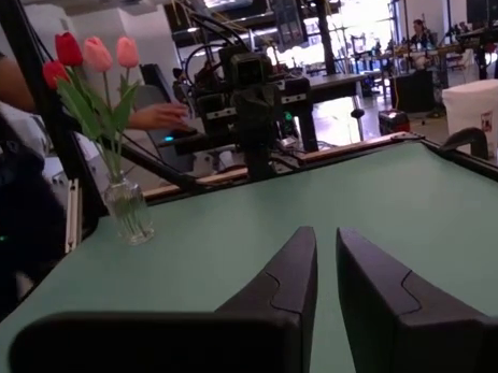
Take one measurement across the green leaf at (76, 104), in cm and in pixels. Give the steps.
True size ≈ 10.0 cm
Edge pixels: (60, 79), (97, 135)
Size in pixels = √((97 - 60)² + (135 - 79)²) = 67 px
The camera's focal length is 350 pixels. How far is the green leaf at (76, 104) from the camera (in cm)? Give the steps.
Depth = focal length · true size / size in pixels = 350 · 10.0 / 67 = 52.2 cm
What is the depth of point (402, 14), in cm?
485.1
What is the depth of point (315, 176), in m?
0.719
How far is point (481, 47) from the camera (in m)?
4.417
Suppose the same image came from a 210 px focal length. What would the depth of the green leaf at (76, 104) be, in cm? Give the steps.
Depth = focal length · true size / size in pixels = 210 · 10.0 / 67 = 31.3 cm
